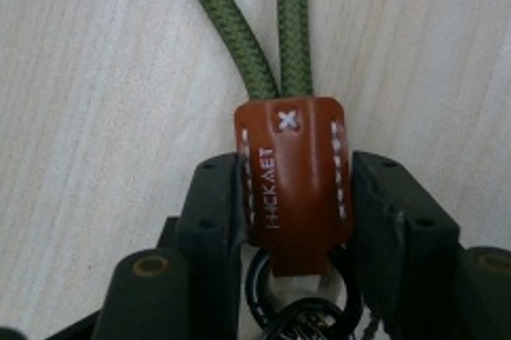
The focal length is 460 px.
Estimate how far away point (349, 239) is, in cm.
8.9
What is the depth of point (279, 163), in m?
0.09
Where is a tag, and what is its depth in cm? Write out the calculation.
Position in the image: (288, 129)
Endpoints: (288, 100), (301, 273)
Span in pixels = sqrt((301 - 288)^2 + (273 - 100)^2) = 173 px
True span ≈ 3.3 cm
Depth = focal length * true span / span in pixels = 460 * 3.3 / 173 = 8.8 cm
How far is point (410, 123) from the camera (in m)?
0.11
